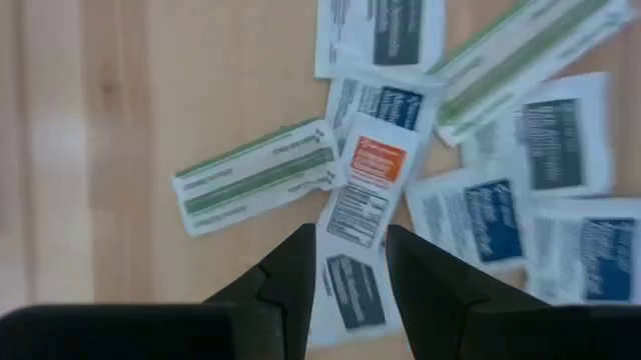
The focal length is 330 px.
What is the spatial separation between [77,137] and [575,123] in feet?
0.776

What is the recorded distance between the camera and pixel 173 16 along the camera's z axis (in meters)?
0.160

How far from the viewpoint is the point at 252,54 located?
15.4 centimetres

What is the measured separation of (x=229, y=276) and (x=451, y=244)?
10.5cm

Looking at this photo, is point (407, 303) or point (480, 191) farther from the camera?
point (480, 191)

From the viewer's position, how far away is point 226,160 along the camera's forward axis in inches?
6.22

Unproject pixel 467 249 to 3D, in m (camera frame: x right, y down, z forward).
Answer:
(0.064, 0.030, 0.140)

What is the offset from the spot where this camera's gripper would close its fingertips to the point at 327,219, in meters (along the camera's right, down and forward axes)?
(-0.007, -0.001, 0.042)

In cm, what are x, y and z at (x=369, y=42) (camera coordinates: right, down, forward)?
(2.2, -6.2, 14.4)

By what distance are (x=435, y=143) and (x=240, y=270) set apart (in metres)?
0.109

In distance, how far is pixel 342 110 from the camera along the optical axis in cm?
14.8

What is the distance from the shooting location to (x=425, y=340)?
0.077 m

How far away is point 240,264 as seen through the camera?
0.524ft

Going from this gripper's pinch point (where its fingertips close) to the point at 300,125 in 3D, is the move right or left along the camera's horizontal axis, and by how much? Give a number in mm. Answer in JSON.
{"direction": "left", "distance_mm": 19}

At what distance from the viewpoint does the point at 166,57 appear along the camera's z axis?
0.529 feet

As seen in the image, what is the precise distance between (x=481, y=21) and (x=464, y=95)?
0.104 ft

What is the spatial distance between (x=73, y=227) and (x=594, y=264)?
9.84 inches

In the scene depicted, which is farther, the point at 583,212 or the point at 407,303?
the point at 583,212

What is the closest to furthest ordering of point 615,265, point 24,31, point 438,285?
point 438,285
point 615,265
point 24,31

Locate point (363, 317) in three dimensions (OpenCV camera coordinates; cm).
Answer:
(2.0, 6.3, 15.0)

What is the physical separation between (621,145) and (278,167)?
5.63 inches

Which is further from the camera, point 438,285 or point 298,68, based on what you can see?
point 298,68

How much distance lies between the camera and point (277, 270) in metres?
0.072

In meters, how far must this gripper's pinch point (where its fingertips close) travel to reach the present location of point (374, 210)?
0.041

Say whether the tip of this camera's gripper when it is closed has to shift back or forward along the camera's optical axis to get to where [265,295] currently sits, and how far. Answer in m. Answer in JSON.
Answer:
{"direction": "back", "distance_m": 0.048}

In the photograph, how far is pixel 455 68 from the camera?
0.453 feet

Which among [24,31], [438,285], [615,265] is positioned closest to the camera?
[438,285]
